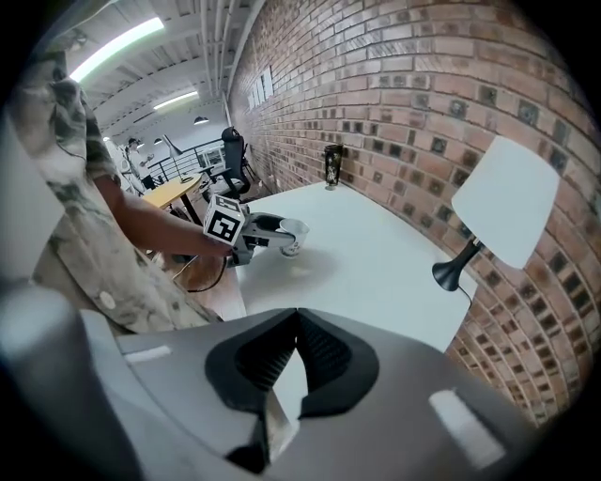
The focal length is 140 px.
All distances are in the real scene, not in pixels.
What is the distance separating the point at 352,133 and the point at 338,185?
263mm

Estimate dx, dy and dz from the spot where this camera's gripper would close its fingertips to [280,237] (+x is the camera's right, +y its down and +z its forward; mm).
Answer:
(-35, -61, 193)

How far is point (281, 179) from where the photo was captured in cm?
160.5

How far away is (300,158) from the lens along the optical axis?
1014mm

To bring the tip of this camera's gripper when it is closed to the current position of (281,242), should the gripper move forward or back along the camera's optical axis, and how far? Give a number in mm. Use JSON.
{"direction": "forward", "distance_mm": 198}

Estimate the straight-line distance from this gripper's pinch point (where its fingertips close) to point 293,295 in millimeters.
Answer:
219

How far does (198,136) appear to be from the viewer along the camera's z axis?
10.103ft

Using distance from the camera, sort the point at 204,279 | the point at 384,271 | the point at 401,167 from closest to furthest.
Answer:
the point at 384,271
the point at 401,167
the point at 204,279

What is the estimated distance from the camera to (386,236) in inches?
16.81

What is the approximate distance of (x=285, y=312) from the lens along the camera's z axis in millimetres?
97

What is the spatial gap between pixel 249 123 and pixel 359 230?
8.875 feet

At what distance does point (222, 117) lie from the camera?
3105 millimetres

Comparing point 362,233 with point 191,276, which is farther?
point 191,276

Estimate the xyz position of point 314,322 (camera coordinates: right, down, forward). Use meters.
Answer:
(0.009, 0.052, 0.083)

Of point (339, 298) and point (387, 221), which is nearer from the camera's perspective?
point (339, 298)

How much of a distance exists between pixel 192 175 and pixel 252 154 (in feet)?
5.529

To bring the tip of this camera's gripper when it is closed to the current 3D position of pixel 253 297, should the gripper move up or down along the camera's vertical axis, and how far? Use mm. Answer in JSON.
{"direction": "down", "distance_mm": 81}

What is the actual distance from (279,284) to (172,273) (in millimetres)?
1720

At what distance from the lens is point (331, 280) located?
334mm

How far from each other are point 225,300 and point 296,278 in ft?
3.556

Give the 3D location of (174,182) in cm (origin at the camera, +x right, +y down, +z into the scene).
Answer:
(-143.6, -66.4, 124.2)

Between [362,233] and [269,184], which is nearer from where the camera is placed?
[362,233]

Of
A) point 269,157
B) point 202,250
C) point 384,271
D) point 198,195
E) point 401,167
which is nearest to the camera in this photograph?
point 202,250

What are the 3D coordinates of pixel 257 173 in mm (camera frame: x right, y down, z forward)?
(-888, -1421, 2765)

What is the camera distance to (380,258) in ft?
1.201

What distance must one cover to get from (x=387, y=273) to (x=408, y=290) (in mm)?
67

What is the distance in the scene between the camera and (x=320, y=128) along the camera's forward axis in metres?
0.672
